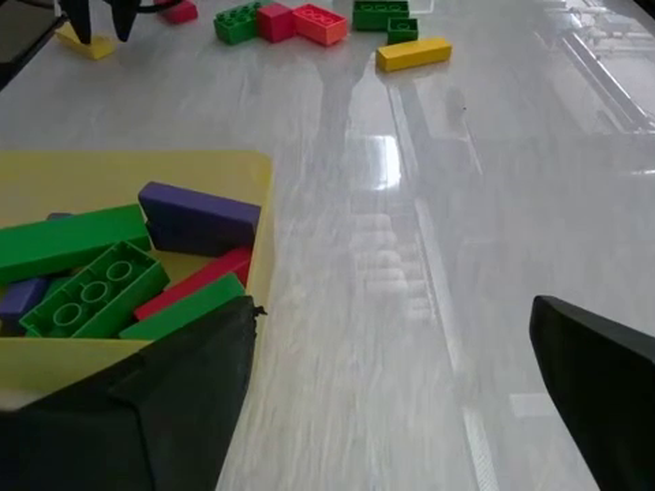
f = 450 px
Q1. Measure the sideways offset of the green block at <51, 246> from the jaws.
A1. About 17.7cm left, I think.

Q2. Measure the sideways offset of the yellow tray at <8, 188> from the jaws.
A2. About 22.3cm left, I think.

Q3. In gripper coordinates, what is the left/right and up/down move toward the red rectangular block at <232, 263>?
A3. Shift 7.6cm left and 4.5cm down.

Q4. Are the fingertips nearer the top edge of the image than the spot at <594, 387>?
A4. Yes.

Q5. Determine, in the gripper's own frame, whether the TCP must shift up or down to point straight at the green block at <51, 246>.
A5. Move down.

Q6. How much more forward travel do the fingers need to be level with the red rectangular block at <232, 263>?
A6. 14.5cm from the fingertips.

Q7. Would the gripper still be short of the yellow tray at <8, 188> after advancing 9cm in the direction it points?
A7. Yes

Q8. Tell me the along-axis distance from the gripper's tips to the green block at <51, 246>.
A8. 14.0cm or so.

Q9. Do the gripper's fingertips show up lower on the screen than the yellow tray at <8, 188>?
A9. Yes.

